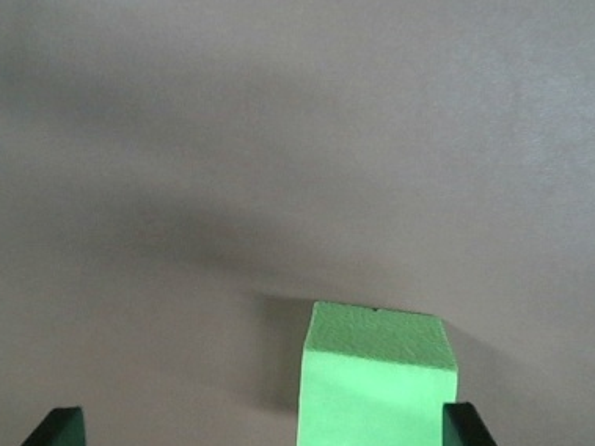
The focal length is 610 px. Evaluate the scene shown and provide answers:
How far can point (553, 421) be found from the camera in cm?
29.1

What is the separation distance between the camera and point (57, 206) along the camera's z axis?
0.973 ft

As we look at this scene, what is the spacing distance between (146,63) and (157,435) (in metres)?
0.186

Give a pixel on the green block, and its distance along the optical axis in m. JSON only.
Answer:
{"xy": [375, 424], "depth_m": 0.239}

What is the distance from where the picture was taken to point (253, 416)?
12.12 inches

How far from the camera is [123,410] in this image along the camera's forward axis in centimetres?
31.4

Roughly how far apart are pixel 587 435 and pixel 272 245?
17.5 centimetres

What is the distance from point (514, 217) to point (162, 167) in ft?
0.538

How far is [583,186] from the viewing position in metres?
0.267

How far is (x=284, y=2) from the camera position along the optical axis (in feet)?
0.871

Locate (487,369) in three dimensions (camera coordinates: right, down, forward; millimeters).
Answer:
(90, 69, 289)

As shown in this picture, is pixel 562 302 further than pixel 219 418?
No

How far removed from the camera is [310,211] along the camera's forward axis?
11.16 inches

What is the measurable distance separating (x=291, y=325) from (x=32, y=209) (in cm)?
13.9

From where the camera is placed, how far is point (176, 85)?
27.9 cm

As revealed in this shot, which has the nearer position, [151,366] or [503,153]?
[503,153]

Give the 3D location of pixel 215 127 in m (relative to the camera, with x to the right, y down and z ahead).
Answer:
(-0.038, -0.044, 0.280)
